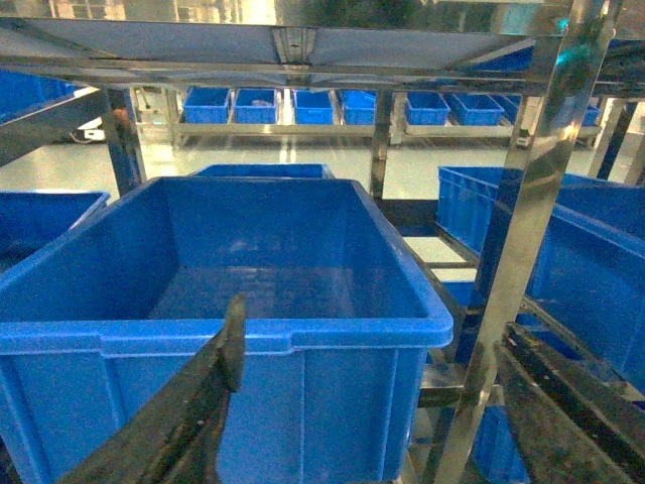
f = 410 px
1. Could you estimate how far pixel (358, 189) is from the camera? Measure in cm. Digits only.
68.0
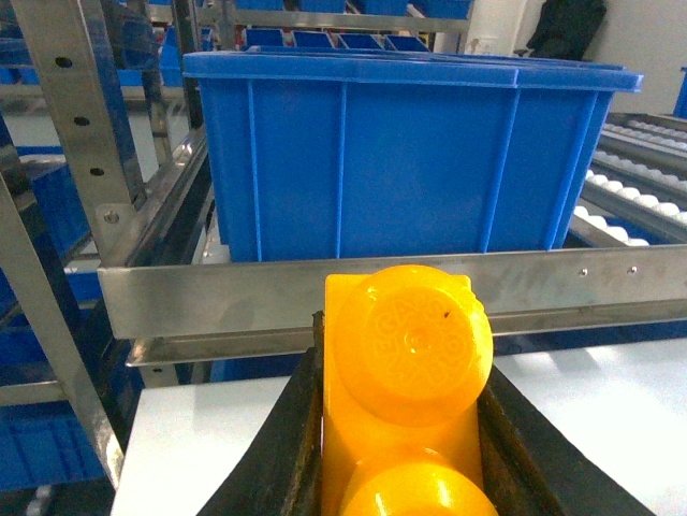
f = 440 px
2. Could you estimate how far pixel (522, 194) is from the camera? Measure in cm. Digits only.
38.0
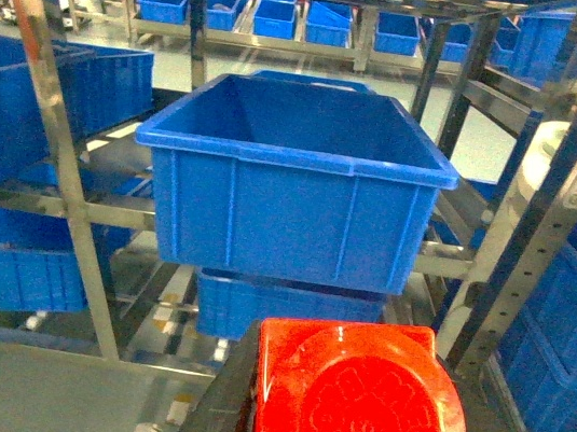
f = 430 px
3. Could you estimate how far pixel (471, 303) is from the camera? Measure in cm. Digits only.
73.7
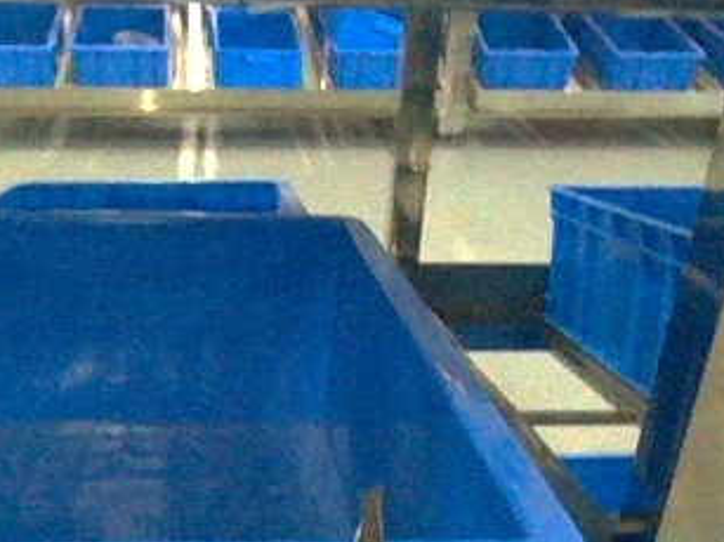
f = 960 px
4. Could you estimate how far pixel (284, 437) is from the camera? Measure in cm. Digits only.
72.4
